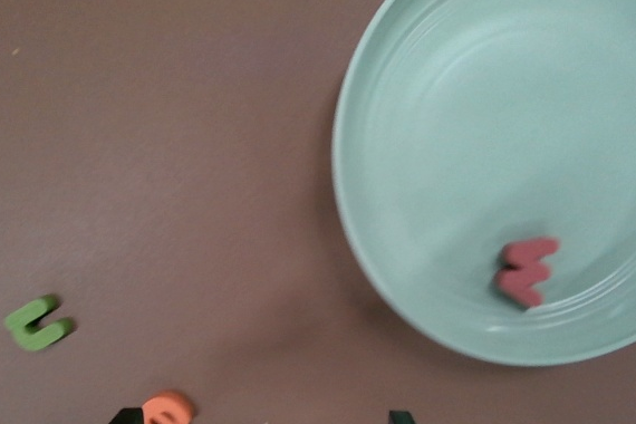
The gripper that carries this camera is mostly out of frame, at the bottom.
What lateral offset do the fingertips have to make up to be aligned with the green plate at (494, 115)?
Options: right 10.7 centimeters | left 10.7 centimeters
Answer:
right 10.7 centimeters
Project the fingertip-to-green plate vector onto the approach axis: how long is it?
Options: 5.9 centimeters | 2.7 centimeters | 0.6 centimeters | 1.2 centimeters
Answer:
5.9 centimeters
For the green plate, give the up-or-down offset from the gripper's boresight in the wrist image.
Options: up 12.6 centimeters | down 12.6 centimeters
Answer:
up 12.6 centimeters
